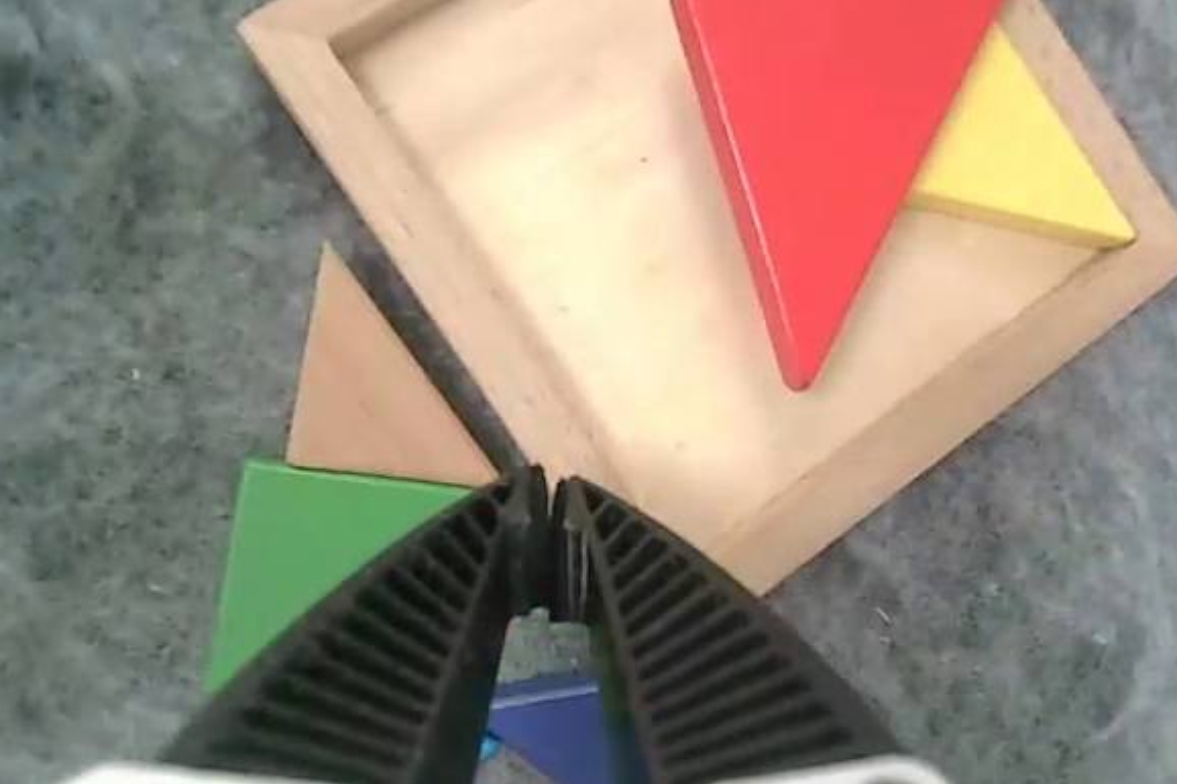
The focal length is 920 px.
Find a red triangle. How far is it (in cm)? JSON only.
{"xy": [831, 47], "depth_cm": 16.1}
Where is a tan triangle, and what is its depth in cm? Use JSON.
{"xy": [369, 412], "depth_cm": 15.2}
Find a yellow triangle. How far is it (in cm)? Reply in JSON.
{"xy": [1002, 163], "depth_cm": 17.3}
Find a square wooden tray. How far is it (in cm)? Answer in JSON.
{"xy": [483, 76], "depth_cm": 16.6}
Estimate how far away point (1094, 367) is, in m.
0.182
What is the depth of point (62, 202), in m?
0.155
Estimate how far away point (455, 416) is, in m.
0.157
